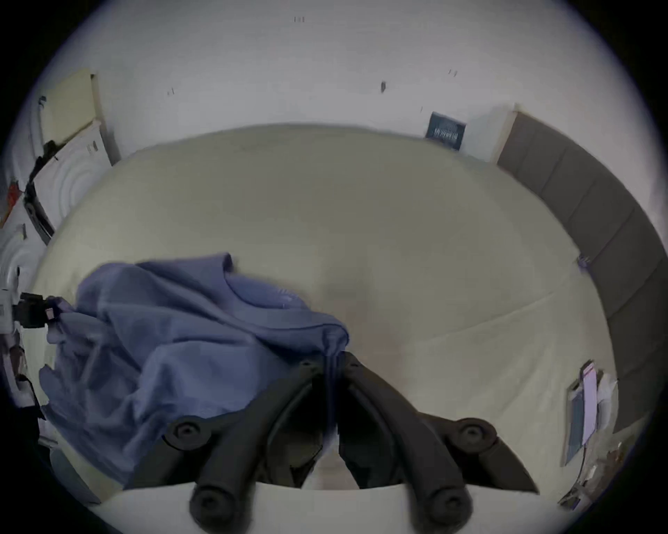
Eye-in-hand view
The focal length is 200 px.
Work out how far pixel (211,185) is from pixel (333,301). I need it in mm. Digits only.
311
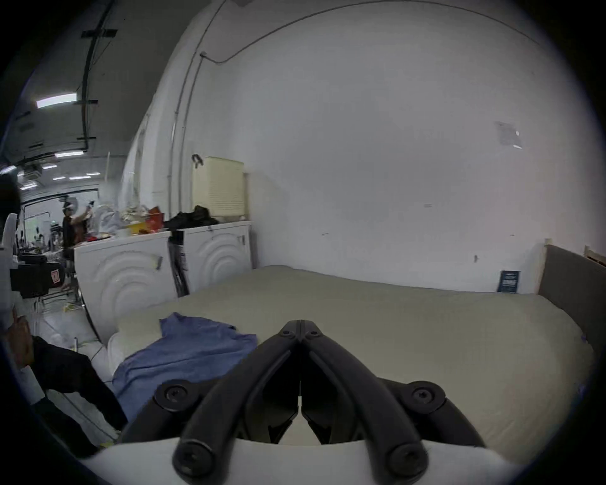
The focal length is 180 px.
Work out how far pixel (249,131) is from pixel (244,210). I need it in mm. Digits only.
739
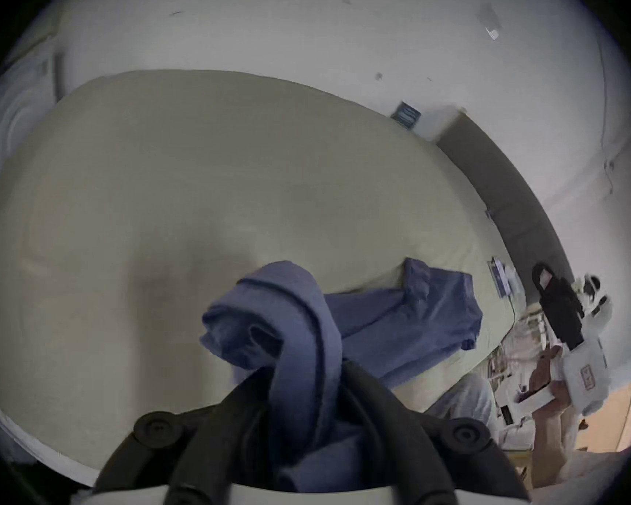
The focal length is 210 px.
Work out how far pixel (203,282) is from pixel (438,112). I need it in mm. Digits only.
1522
